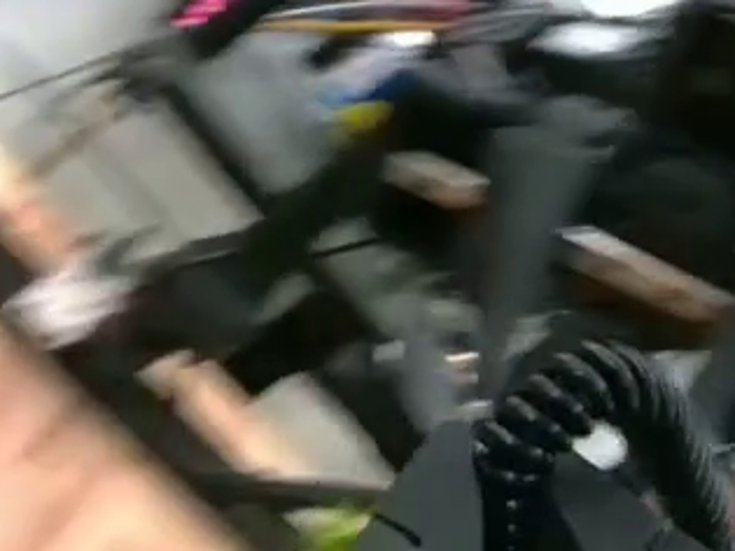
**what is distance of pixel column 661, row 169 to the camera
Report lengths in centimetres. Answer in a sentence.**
The estimated depth of pixel column 661, row 169 from the camera is 22.3 centimetres.

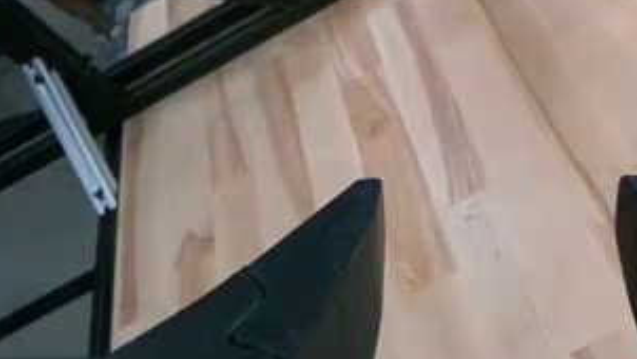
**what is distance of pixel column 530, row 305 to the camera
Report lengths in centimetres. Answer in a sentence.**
The estimated depth of pixel column 530, row 305 from the camera is 40.8 centimetres.

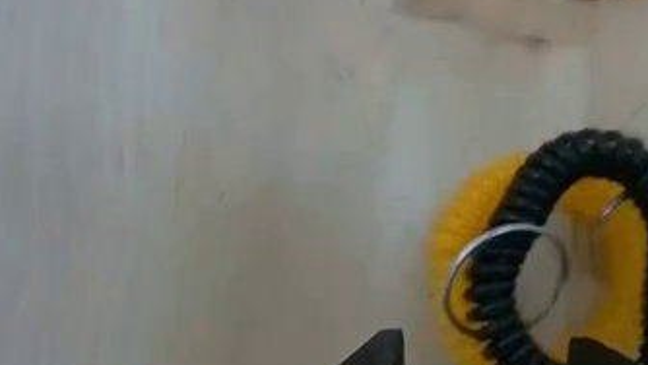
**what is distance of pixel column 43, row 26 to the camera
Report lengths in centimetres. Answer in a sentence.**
The estimated depth of pixel column 43, row 26 from the camera is 12.5 centimetres.

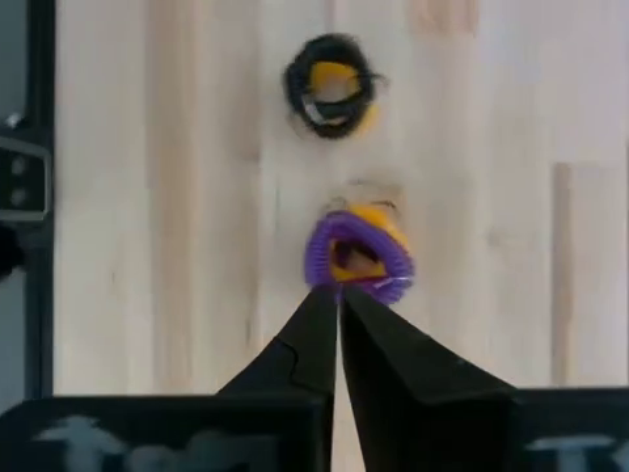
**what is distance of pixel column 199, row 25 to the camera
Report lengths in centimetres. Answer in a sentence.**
The estimated depth of pixel column 199, row 25 from the camera is 27.4 centimetres.

